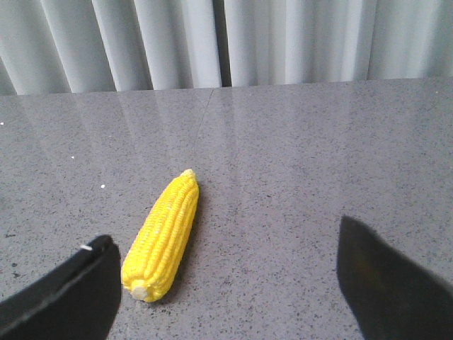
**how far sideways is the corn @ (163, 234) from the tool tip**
Left by 6.3 cm.

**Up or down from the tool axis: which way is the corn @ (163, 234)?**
Down.

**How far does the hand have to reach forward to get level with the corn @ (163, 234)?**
19.2 cm.

